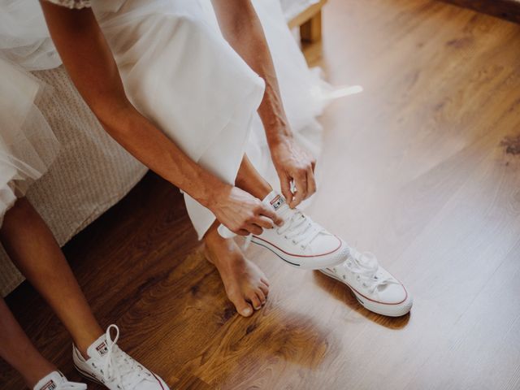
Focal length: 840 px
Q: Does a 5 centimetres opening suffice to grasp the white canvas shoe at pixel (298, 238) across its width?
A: No
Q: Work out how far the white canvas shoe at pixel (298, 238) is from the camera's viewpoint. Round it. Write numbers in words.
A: One hundred fifty-eight centimetres
